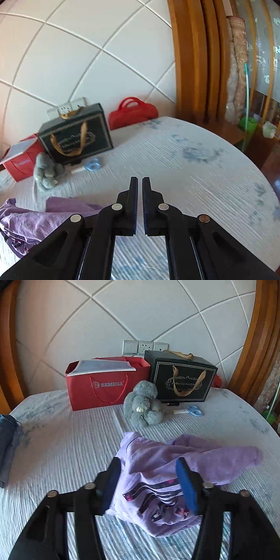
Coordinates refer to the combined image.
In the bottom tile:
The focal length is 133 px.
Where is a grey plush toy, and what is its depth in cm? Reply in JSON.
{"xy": [143, 406], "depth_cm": 37.9}
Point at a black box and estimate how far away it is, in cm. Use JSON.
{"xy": [181, 377], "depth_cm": 43.9}
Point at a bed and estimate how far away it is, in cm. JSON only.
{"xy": [63, 448], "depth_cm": 30.8}
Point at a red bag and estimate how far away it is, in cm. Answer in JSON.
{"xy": [103, 387], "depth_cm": 38.4}
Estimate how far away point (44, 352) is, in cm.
45.8
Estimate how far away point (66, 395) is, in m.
0.467
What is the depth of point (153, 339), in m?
0.611
